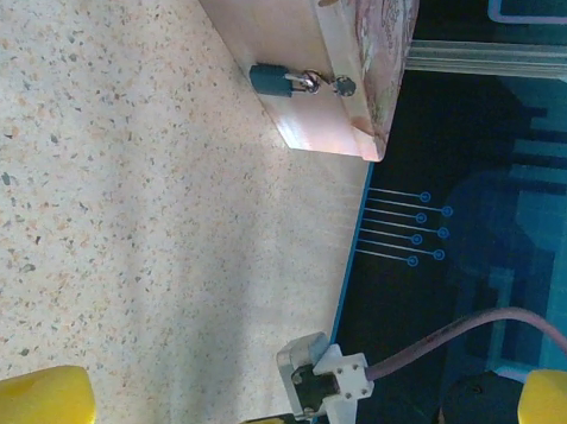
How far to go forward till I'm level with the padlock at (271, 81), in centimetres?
24.6 cm
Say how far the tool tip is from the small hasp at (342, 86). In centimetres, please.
23.7 cm
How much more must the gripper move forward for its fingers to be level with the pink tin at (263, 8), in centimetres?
21.1 cm
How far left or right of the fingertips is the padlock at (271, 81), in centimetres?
left by 2.3 cm
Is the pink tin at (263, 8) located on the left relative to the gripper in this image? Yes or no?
yes
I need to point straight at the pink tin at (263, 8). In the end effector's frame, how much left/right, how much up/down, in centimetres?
left by 2.4 cm and up by 6.2 cm
